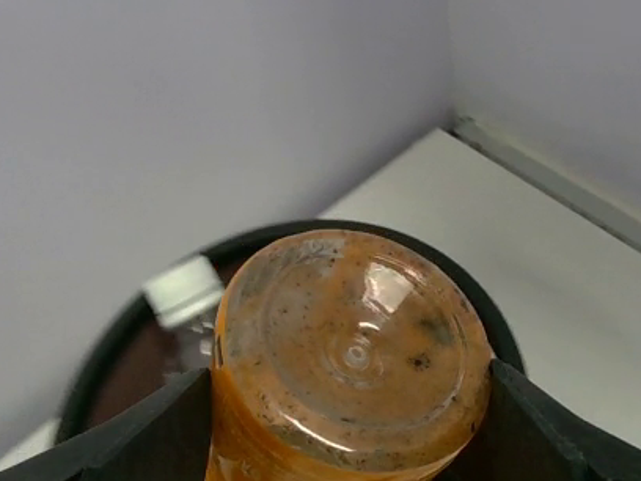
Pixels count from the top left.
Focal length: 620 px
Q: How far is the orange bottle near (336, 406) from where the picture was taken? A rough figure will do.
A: approximately 0.12 m
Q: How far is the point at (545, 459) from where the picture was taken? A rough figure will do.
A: approximately 0.09 m
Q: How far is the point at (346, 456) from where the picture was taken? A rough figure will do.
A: approximately 0.11 m
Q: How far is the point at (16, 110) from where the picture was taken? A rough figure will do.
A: approximately 0.43 m
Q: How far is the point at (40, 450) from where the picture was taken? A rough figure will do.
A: approximately 0.56 m
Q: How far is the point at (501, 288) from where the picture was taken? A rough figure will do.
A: approximately 0.54 m
